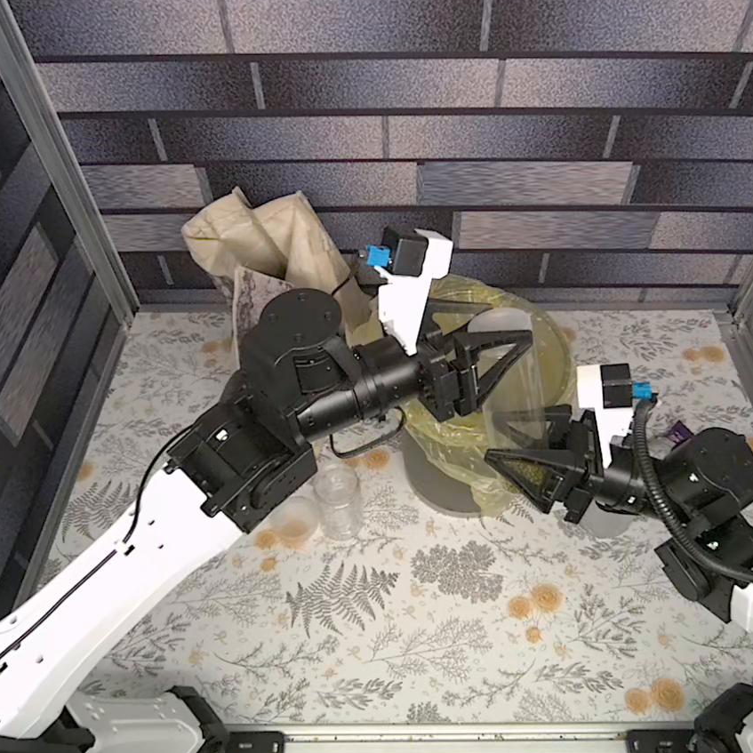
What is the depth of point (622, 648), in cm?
84.5
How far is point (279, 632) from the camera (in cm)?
86.0
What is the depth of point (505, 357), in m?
0.53
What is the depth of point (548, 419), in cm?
63.7
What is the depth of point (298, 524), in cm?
95.5
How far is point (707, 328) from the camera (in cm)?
120.6
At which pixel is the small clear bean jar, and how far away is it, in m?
(342, 514), 0.939 m
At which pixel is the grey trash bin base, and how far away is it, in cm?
(457, 492), 72.5 cm
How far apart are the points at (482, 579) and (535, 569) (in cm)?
7.7
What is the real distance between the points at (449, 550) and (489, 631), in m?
0.12
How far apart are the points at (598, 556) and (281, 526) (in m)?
0.46
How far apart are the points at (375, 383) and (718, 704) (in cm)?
54.0
